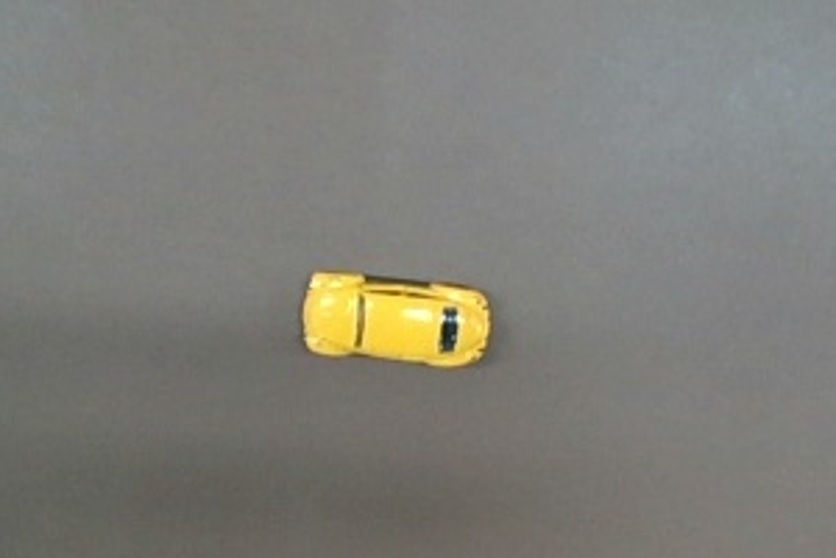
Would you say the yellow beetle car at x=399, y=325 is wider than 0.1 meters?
nope
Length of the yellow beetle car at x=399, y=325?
101 millimeters
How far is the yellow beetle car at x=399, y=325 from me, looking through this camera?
566 millimeters
